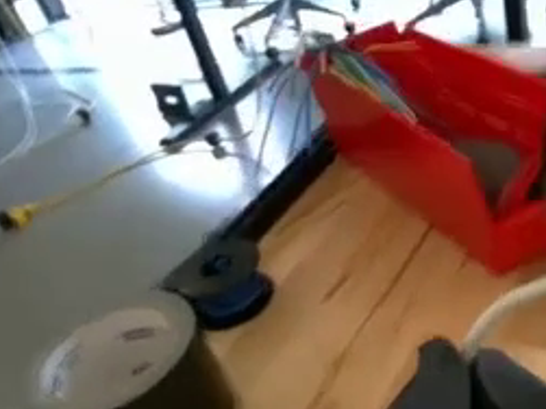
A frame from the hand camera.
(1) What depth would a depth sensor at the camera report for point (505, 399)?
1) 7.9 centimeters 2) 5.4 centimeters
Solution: 1
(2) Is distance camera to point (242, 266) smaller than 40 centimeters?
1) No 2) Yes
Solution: 1
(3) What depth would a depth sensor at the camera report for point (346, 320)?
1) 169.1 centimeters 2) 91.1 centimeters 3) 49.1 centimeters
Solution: 3
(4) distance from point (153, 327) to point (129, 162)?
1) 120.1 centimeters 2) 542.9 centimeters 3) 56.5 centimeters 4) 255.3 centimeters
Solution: 4
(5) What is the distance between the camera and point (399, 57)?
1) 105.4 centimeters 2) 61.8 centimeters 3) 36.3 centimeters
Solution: 2
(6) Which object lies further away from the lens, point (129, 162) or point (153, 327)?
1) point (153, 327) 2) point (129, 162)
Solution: 2
